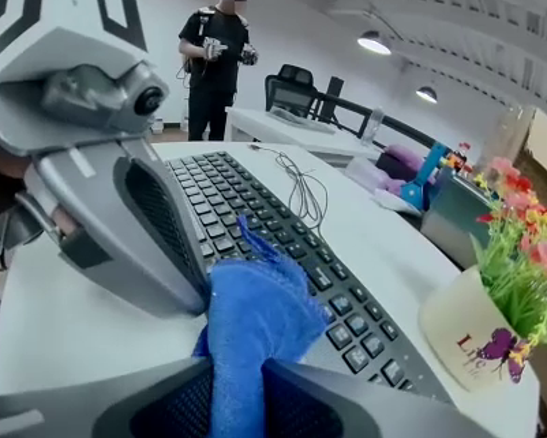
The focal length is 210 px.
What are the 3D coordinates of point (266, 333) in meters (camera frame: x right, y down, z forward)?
(-0.002, 0.059, 0.095)

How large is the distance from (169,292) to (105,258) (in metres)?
0.03

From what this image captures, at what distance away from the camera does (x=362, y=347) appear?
122 mm

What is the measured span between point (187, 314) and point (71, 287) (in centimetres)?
12.4

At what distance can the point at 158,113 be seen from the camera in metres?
2.69

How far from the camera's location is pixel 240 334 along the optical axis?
0.288 feet

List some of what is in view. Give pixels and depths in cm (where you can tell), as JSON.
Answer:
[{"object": "keys", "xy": [270, 224], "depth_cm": 20.5}, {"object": "person", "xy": [214, 48]}, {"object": "cloth", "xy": [248, 366], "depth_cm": 7.9}]

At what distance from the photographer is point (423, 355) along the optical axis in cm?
15.3

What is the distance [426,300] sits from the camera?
0.21 meters

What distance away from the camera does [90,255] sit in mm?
59

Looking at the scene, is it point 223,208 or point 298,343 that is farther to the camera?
point 223,208

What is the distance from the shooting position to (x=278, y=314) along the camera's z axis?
105 millimetres

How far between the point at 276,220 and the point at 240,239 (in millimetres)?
49

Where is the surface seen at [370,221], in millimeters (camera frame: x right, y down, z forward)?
(161, 1, 337)

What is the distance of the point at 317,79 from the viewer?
139.68 inches

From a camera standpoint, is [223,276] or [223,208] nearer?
[223,276]

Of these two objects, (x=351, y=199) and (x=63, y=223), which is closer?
(x=63, y=223)

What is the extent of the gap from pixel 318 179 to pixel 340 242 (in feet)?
0.65
